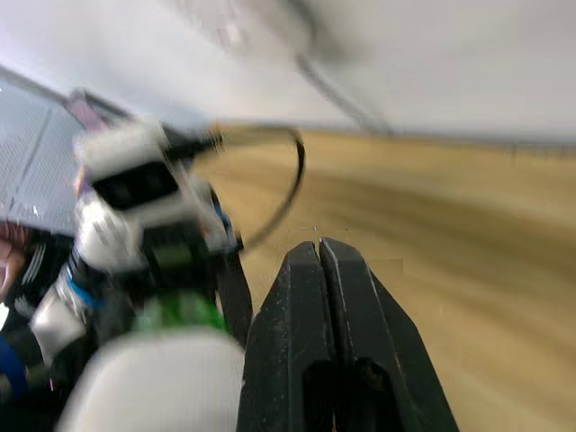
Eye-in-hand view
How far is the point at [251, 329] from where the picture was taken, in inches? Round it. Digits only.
3
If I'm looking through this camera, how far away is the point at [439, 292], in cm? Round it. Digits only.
29
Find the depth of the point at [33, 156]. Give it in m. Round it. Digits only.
1.12
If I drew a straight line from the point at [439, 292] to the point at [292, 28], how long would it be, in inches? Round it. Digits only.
9
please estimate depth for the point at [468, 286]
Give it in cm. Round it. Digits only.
28
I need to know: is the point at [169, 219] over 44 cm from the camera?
nope
